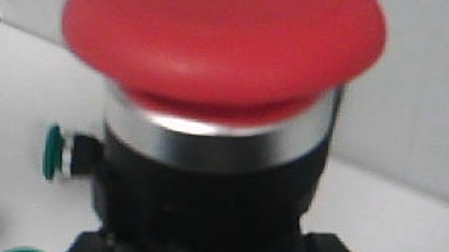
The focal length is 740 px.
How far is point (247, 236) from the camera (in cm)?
9.8
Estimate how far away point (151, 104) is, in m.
0.089
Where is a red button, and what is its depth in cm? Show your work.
Position in the image: (229, 30)
Edges: (64, 30), (384, 30)
Apparent size = 384 - 64 = 320 px
Physical size ≈ 3.9 cm
Depth = focal length * physical size / apparent size = 740 * 3.9 / 320 = 9.0 cm
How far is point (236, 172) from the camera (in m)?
0.091
